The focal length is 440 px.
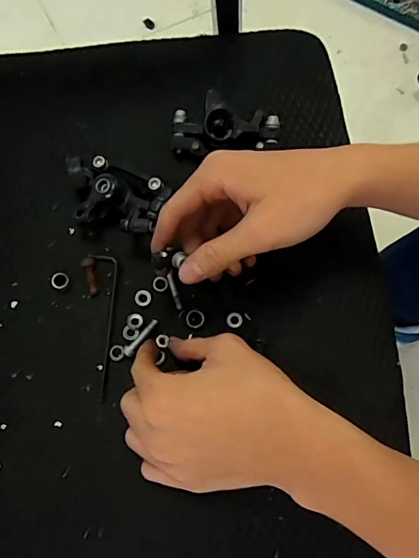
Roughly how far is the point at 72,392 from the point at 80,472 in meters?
0.05

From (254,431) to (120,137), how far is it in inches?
10.15

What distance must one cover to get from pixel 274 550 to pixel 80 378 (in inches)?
7.00

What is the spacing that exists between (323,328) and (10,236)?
0.830 ft

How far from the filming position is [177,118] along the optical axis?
0.35 meters

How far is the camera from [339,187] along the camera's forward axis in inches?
10.07

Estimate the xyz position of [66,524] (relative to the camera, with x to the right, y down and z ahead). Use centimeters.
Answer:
(-9.6, 16.5, 29.3)

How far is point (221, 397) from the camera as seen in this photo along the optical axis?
0.24 metres

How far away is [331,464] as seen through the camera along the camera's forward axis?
0.741ft

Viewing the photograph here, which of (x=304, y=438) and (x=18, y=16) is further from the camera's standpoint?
(x=18, y=16)

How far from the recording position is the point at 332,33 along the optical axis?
96.5 centimetres

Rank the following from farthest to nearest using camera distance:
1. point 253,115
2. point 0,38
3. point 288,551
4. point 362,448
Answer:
1. point 0,38
2. point 253,115
3. point 288,551
4. point 362,448

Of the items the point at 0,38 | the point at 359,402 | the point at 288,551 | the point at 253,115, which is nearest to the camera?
the point at 288,551

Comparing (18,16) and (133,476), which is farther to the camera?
(18,16)

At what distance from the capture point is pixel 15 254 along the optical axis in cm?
34.0

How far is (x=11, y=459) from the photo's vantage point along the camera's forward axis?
30.3 centimetres

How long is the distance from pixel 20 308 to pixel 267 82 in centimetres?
27.7

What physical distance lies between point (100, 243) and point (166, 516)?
0.667 feet

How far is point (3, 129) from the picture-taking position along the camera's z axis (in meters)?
0.35

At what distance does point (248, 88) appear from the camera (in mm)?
376

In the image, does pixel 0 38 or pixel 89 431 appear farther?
pixel 0 38

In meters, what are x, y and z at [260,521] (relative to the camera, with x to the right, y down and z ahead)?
(0.035, 0.165, 0.297)

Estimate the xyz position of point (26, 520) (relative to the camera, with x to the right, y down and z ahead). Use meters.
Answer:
(-0.123, 0.163, 0.295)
